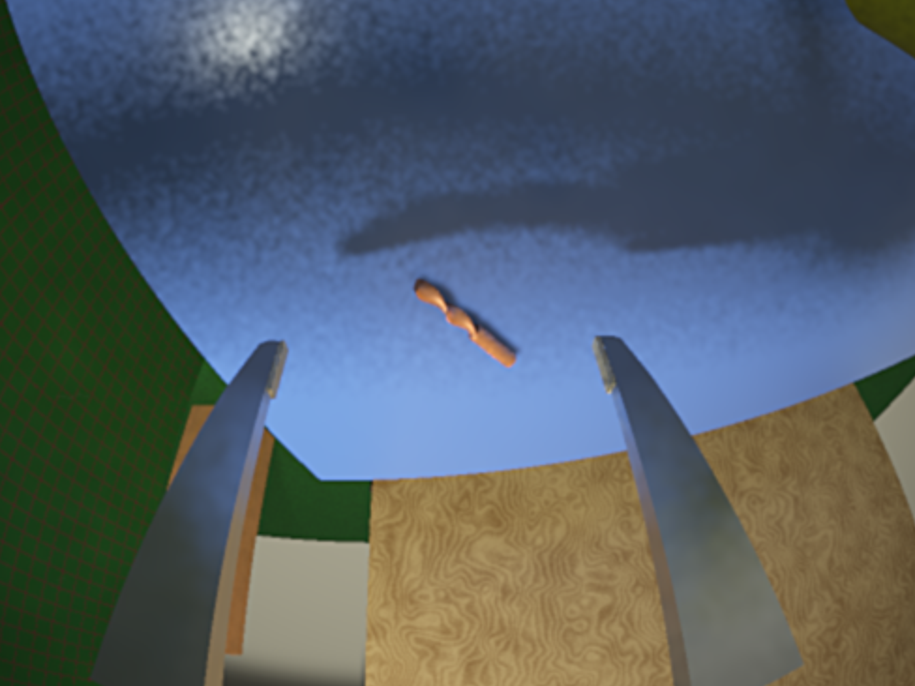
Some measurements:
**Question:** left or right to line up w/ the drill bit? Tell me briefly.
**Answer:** Right.

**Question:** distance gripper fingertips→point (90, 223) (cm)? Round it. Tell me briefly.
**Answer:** 37 centimetres from the fingertips.

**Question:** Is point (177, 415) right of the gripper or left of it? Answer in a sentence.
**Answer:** I'm going with left.

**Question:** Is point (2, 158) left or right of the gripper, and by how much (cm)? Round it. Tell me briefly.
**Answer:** 34 centimetres to the left, roughly.

